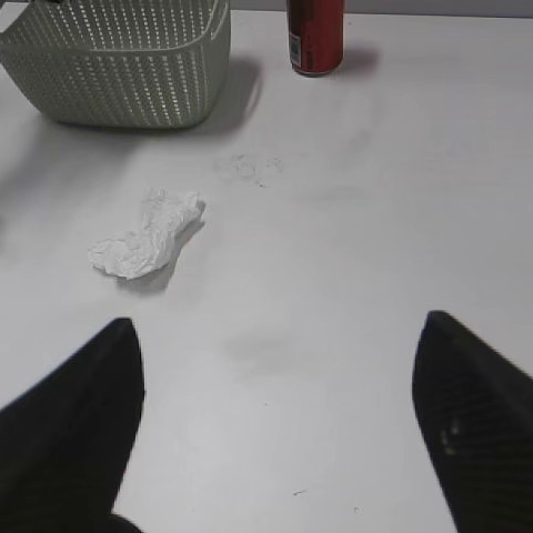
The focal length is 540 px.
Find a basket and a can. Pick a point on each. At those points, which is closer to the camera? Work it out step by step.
Basket: pixel (118, 57), depth ≈ 44.0 cm
Can: pixel (315, 33), depth ≈ 52.0 cm
Depths: 44.0 < 52.0
Answer: basket
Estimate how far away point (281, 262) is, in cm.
40.4
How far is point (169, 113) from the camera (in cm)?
48.8
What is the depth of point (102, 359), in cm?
9.7
